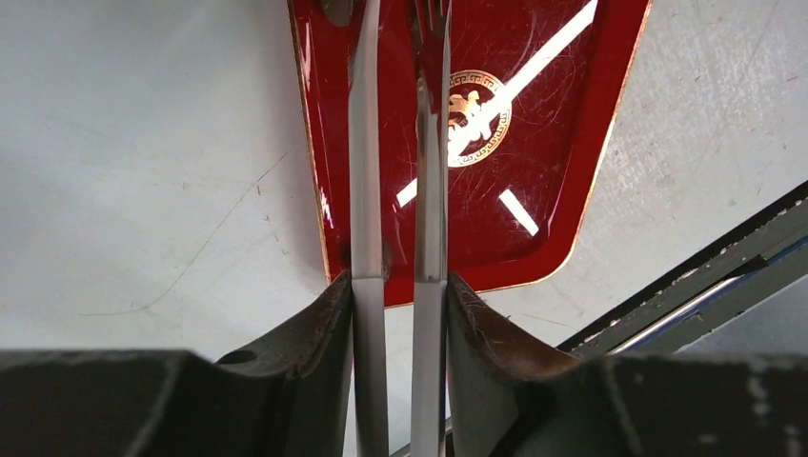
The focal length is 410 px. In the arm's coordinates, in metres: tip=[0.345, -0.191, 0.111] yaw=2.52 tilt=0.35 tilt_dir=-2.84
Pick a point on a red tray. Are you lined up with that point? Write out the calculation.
Red tray: at (523, 171)
Spot straight below the gripper: (400, 278)
Error right in the image ≈ 0.101 m
Error up in the image ≈ -0.017 m, after correcting for the viewing angle (in raw pixels, the point is above the landing spot)
Image right, in the arm's axes = (cos(yaw), sin(yaw)) = (cos(2.52), sin(2.52)) = (-0.813, 0.582)
Image up, in the arm's axes = (-sin(yaw), cos(yaw)) = (-0.582, -0.813)
Move = error right · image right + error up · image up = 0.101 · (-0.813, 0.582) + (-0.017) · (-0.582, -0.813) = (-0.072, 0.073) m
Target = tip + move = (0.345, -0.191) + (-0.072, 0.073) = (0.273, -0.118) m
Length of the move = √((-0.072)² + 0.073²) = 0.103 m
Lined up (within 0.02 m)? 0.103 ≥ 0.02, so no
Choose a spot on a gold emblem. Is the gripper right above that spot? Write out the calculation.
Gold emblem: at (475, 135)
Spot straight below the gripper: (400, 278)
Error right in the image ≈ 0.066 m
Error up in the image ≈ 0.011 m
Image right, in the arm's axes = (cos(yaw), sin(yaw)) = (cos(2.52), sin(2.52)) = (-0.813, 0.582)
Image up, in the arm's axes = (-sin(yaw), cos(yaw)) = (-0.582, -0.813)
Move = error right · image right + error up · image up = 0.066 · (-0.813, 0.582) + 0.011 · (-0.582, -0.813) = (-0.060, 0.029) m
Target = tip + move = (0.345, -0.191) + (-0.060, 0.029) = (0.285, -0.162) m
Length of the move = √((-0.060)² + 0.029²) = 0.067 m
Lined up (within 0.02 m)? 0.067 ≥ 0.02, so no
